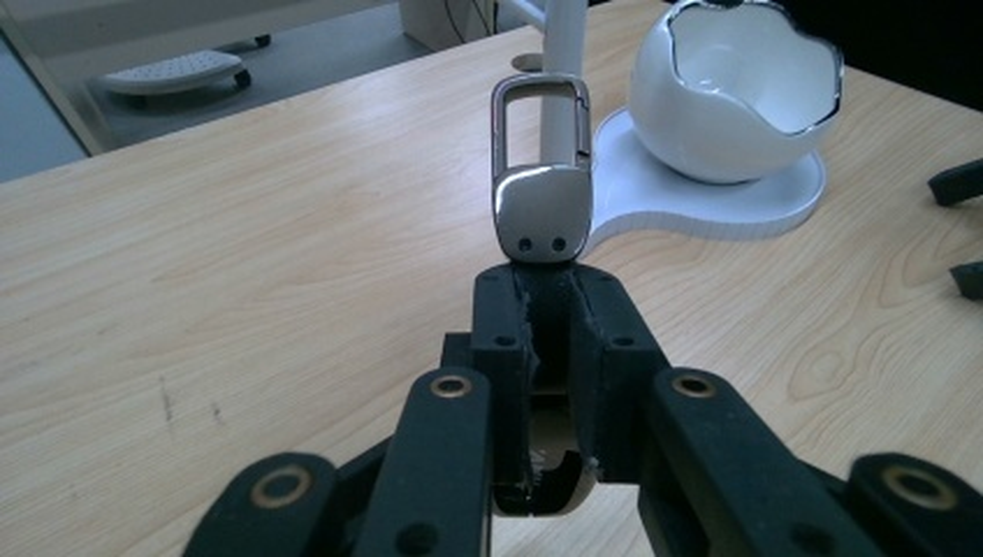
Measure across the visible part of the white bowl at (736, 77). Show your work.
True size ≈ 13.4 cm
Edges: (629, 91), (840, 91)
Apparent size = 840 - 629 = 211 px
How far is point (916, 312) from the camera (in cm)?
29.2
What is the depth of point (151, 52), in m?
1.188
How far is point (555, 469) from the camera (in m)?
0.105
